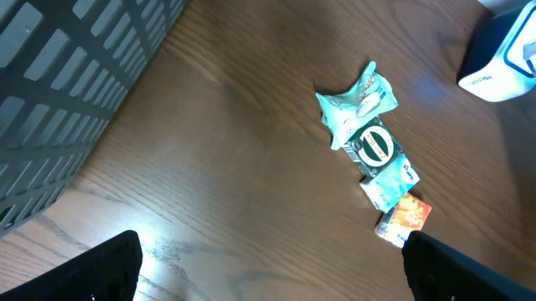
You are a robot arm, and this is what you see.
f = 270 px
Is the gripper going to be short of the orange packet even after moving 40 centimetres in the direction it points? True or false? false
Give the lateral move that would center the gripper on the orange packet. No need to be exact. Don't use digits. nineteen centimetres to the right
